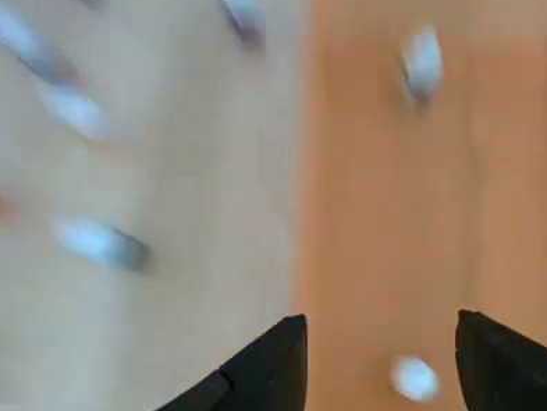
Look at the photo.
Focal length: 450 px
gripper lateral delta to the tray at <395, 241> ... Right: 2 centimeters.
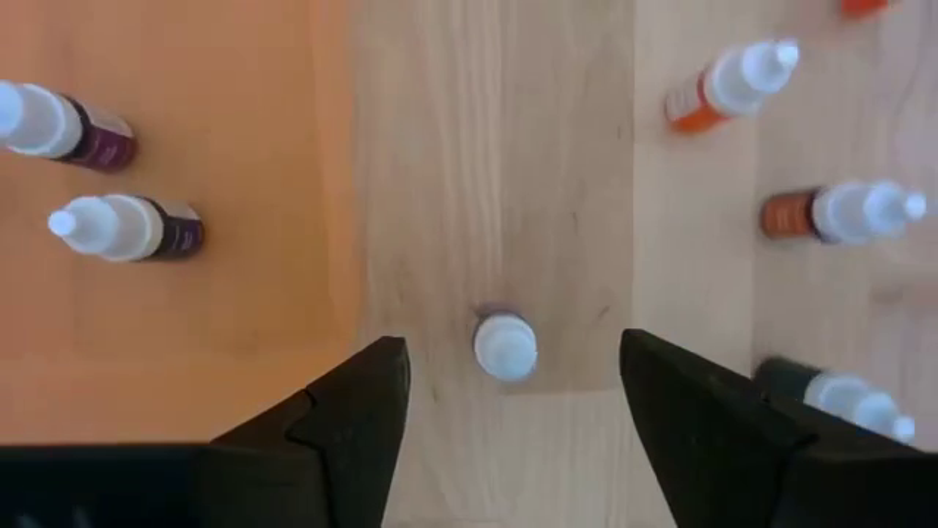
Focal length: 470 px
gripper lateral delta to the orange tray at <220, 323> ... Left: 9 centimeters.
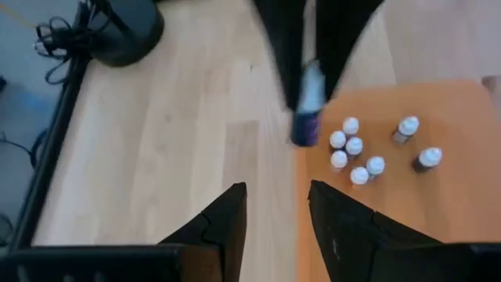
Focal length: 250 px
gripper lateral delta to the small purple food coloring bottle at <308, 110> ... Right: 2 centimeters.
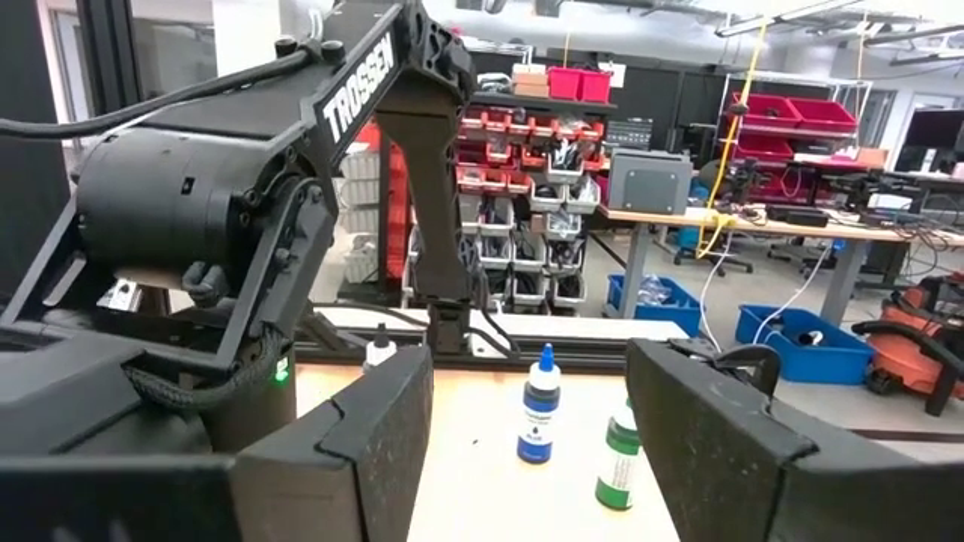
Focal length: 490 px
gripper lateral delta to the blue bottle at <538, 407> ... Right: 4 centimeters.
